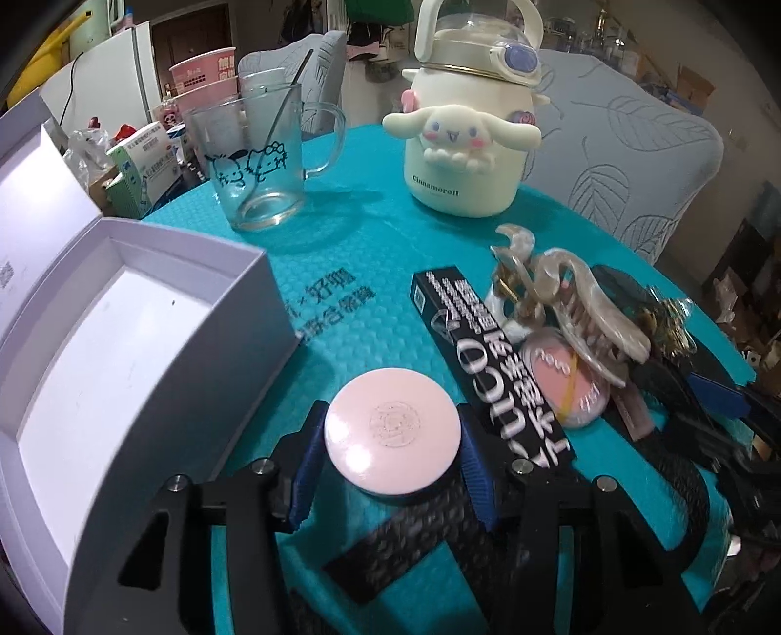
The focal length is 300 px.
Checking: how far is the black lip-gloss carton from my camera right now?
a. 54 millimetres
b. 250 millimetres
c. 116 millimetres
c. 116 millimetres

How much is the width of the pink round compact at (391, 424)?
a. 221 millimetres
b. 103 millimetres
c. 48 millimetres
c. 48 millimetres

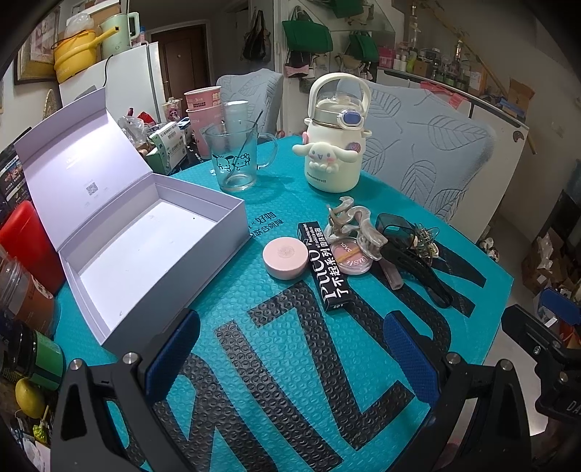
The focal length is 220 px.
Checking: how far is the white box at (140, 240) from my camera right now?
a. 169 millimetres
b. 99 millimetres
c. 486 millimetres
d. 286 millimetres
d. 286 millimetres

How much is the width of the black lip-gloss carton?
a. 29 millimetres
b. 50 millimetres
a. 29 millimetres

